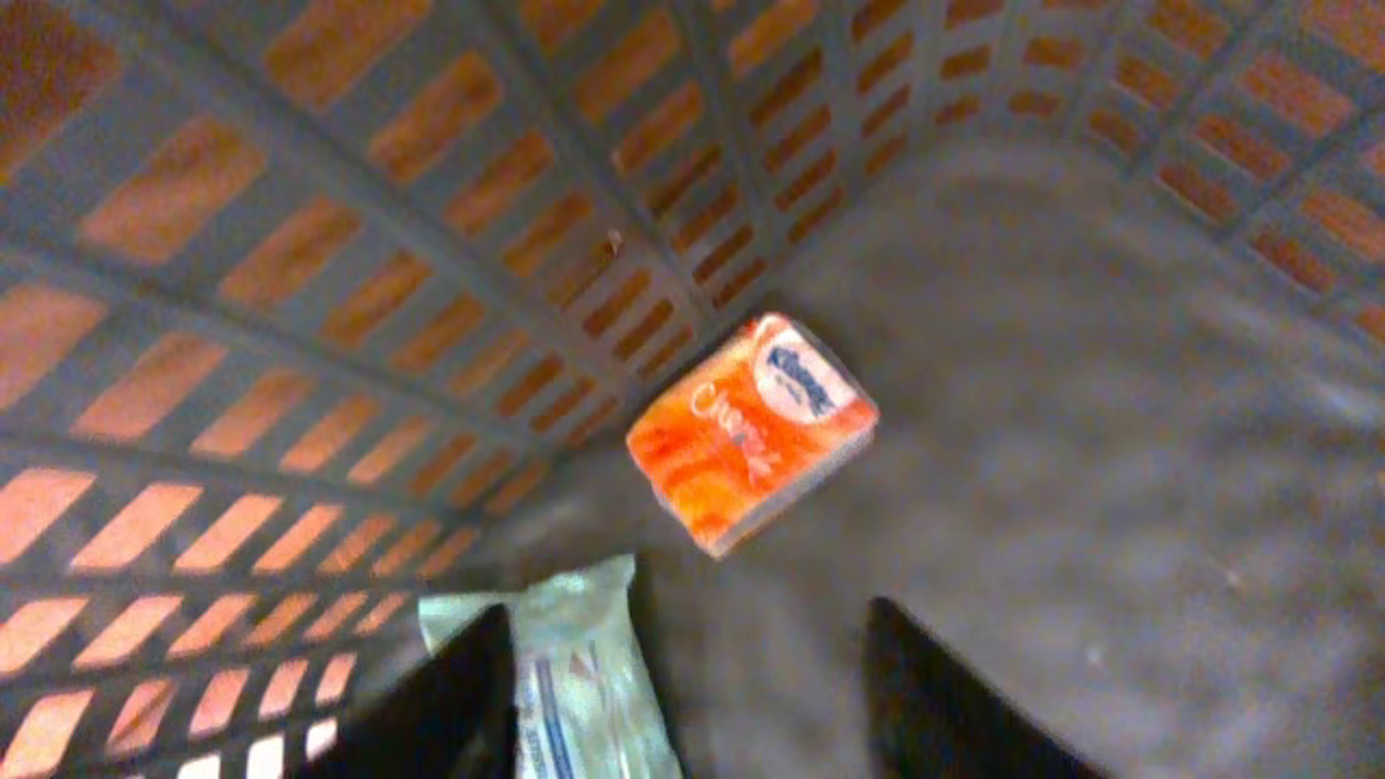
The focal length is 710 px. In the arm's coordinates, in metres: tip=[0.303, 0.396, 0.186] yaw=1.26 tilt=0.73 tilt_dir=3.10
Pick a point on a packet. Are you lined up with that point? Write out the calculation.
Packet: at (762, 420)
Spot straight below the gripper: (799, 592)
Gap right in the picture ~ -0.007 m
Gap up in the picture ~ 0.055 m
Picture right, in the arm's axes = (cos(yaw), sin(yaw)) = (cos(1.26), sin(1.26)) = (0.306, 0.952)
Picture up, in the arm's axes = (-sin(yaw), cos(yaw)) = (-0.952, 0.306)
Move = gap right * picture right + gap up * picture up = -0.007 * (0.306, 0.952) + 0.055 * (-0.952, 0.306) = (-0.055, 0.010) m
Target = tip + move = (0.303, 0.396) + (-0.055, 0.010) = (0.248, 0.406) m
Length of the move = sqrt((-0.055)**2 + 0.010**2) = 0.056 m
Lined up (within 0.02 m)? 0.056 >= 0.02, so no
